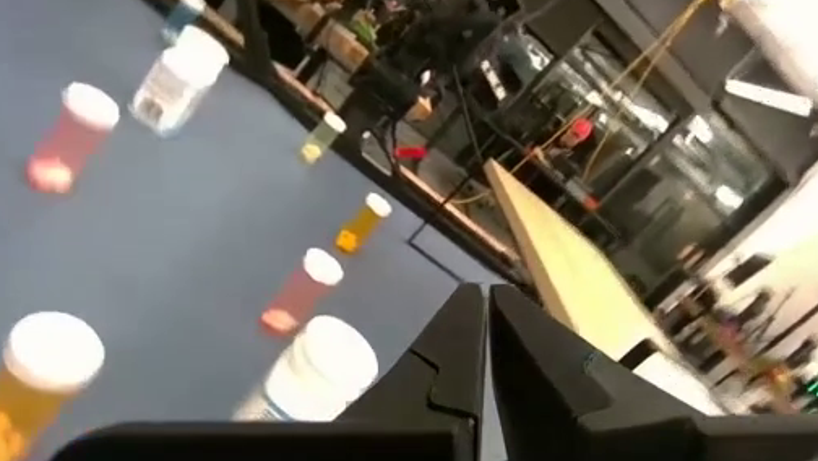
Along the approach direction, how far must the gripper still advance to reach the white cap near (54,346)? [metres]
Roughly 0.052 metres

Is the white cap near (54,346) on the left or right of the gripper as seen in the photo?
Left

